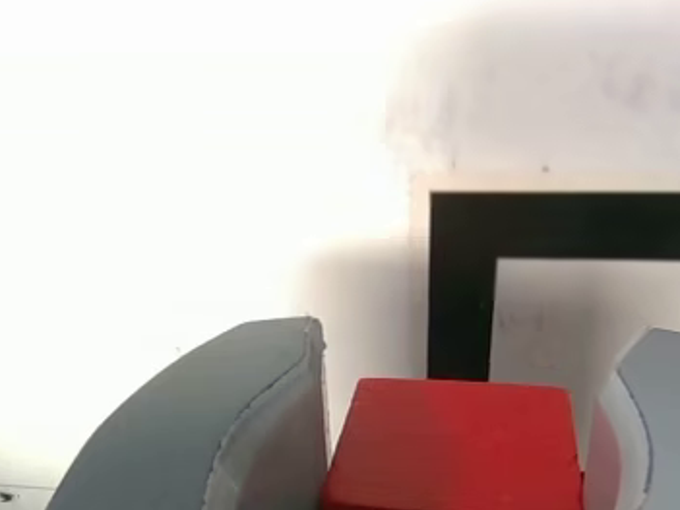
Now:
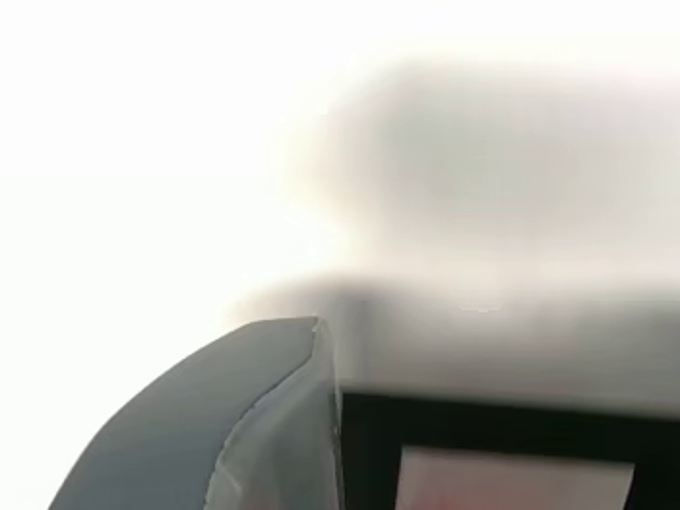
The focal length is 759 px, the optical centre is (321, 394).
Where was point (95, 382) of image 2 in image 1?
[194, 212]
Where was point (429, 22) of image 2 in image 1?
out of view
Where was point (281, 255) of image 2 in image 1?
[366, 55]
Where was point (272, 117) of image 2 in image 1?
out of view
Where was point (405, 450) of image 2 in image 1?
[500, 262]
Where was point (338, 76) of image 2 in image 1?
out of view
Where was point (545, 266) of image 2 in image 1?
[640, 37]
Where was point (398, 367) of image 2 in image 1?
[489, 167]
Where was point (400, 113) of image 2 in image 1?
out of view
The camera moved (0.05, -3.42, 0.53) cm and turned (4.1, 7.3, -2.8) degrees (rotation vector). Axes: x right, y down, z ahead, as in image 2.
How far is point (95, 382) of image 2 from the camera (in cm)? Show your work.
In image 1: (194, 212)
Lens distortion: small
Corrected for the turn = (194, 212) rotated by (-4.1, -7.3, 2.8) degrees = (103, 256)
Shift in y = 256 - 382 = -126 px
Pixels from centre = 256 - 394 = -138 px
Depth = (focal length × move down - pixels from centre × move ahead) / shift = (759 × (-3.42) - (-138) × 0.53) / (-126) = (-2595.78 - (-73.14)) / (-126) = -2522.64 / (-126) = 20.0 cm
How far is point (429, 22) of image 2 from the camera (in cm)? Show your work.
In image 1: out of view, so can't triangulate
Estimated depth ≈ 15.2 cm
